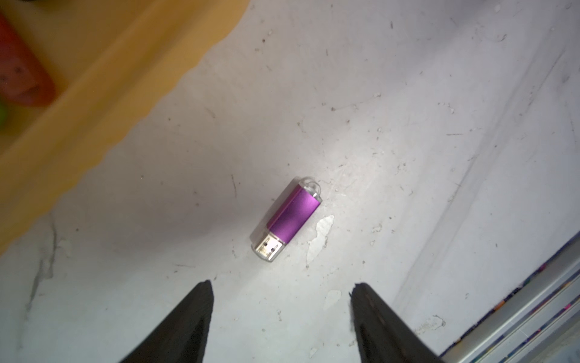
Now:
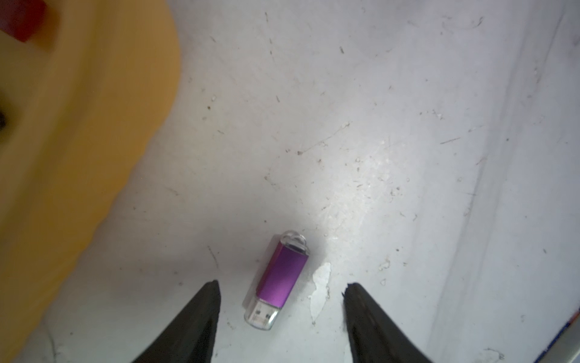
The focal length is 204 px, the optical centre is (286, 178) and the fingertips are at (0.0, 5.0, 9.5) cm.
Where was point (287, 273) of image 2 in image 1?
[298, 215]
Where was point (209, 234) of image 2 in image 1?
[235, 163]
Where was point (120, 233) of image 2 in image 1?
[150, 141]
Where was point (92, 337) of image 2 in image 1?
[97, 237]
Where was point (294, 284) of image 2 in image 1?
[301, 226]
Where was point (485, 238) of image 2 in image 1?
[458, 224]
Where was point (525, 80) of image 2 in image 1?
[521, 100]
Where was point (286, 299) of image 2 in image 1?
[291, 238]
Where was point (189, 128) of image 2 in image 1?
[240, 55]
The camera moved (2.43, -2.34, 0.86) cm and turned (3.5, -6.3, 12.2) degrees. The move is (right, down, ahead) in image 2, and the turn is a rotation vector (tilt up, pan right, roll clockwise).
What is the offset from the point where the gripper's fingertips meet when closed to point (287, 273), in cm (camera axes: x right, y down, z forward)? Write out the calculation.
In image 1: (298, 215)
Lens distortion: small
Without the rotation = (298, 215) rotated by (-3.5, 6.3, -12.2) degrees = (330, 223)
Shift in y = 223 - 273 = -50 px
Pixels from centre = 223 - 178 = 45 px
Depth = (focal length · move down - pixels from centre · move ahead) / shift = (204 · (-2.34) - 45 · 0.86) / (-50) = (-477.36 - 38.7) / (-50) = -516.06 / (-50) = 10.3 cm
Right of the camera ≈ 0.1 cm
Down from the camera ≈ 4.5 cm
Offset = (right, down, depth) - fingertips = (0.1, 4.5, 10.3) - (0.0, 5.0, 9.5) = (0.1, -0.5, 0.8) cm
Between the fingers? maybe
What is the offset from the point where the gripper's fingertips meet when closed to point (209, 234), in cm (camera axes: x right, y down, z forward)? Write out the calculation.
In image 1: (235, 163)
Lens distortion: small, but non-square pixels can throw off triangulation
Depth by eye ≈ 10.7 cm
Right of the camera ≈ -4.0 cm
Down from the camera ≈ 2.7 cm
Offset = (right, down, depth) - fingertips = (-4.0, 2.7, 10.7) - (0.0, 5.0, 9.5) = (-4.0, -2.3, 1.2) cm
Between the fingers? no
